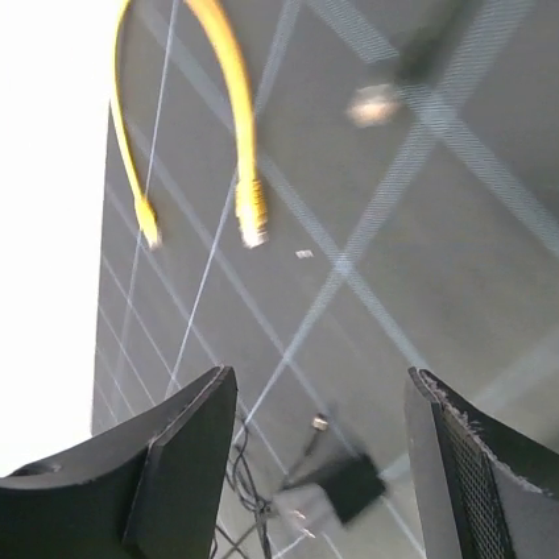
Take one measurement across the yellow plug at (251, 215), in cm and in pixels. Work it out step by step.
Physical size ≈ 4.8 cm
Endpoints: (251, 179), (251, 247)
Size in pixels = 247 − 179 = 68 px
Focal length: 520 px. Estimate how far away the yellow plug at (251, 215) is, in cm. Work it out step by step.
Depth = focal length × physical size ÷ size in pixels = 520 × 4.8 ÷ 68 = 36.7 cm
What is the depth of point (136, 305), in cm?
57.9
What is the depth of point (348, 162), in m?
0.268
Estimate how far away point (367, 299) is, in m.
0.292
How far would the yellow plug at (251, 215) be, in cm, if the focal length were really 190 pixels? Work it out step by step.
Depth = focal length × physical size ÷ size in pixels = 190 × 4.8 ÷ 68 = 13.4 cm
